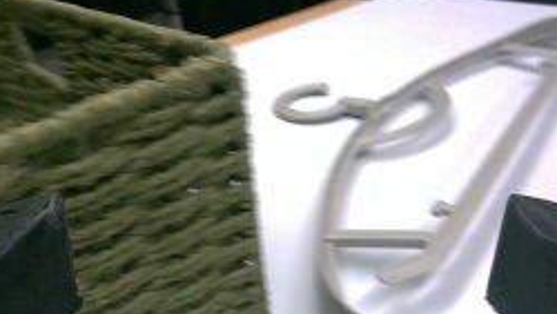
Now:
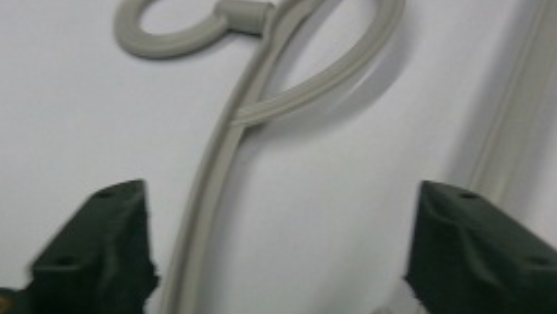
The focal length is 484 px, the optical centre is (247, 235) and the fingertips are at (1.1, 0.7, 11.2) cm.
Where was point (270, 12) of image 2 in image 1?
[370, 104]
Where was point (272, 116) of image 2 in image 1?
[374, 148]
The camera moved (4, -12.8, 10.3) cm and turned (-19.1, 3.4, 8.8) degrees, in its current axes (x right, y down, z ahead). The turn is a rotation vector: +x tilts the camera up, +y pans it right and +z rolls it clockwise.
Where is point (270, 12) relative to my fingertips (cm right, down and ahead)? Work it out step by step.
In image 1: (370, 104)
Lens distortion: small
Without the rotation = (370, 104) rotated by (19.1, -3.4, -8.8) degrees = (320, -110)
Disparity in y = -110 - 12 = -122 px
Pixels from centre = -110 - 235 = -345 px
Depth = (focal length * move down - pixels from centre * move ahead) / disparity = (484 * (-12.8) - (-345) * 10.3) / (-122) = (-6195.2 - (-3553.5)) / (-122) = -2641.7 / (-122) = 21.7 cm
Right of the camera = (x - centre x) * depth / focal length = (270 - 247) * 21.7 / 484 = 1.0 cm
Down from the camera = (y - centre y) * depth / focal length = (12 - 235) * 21.7 / 484 = -10.0 cm
From the fingertips = (right, down, depth) - fingertips = (1.0, -10.0, 21.7) - (1.1, 0.7, 11.2) = (-0.1, -10.7, 10.5) cm
Between the fingers? no
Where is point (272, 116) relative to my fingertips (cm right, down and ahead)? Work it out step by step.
In image 1: (374, 148)
Lens distortion: small
Without the rotation = (374, 148) rotated by (19.1, -3.4, -8.8) degrees = (329, -53)
Disparity in y = -53 - 116 = -169 px
Pixels from centre = -53 - 235 = -288 px
Depth = (focal length * move down - pixels from centre * move ahead) / disparity = (484 * (-12.8) - (-288) * 10.3) / (-169) = (-6195.2 - (-2966.4)) / (-169) = -3228.8 / (-169) = 19.1 cm
Right of the camera = (x - centre x) * depth / focal length = (272 - 247) * 19.1 / 484 = 1.0 cm
Down from the camera = (y - centre y) * depth / focal length = (116 - 235) * 19.1 / 484 = -4.7 cm
From the fingertips = (right, down, depth) - fingertips = (1.0, -4.7, 19.1) - (1.1, 0.7, 11.2) = (-0.1, -5.4, 7.9) cm
Between the fingers? no
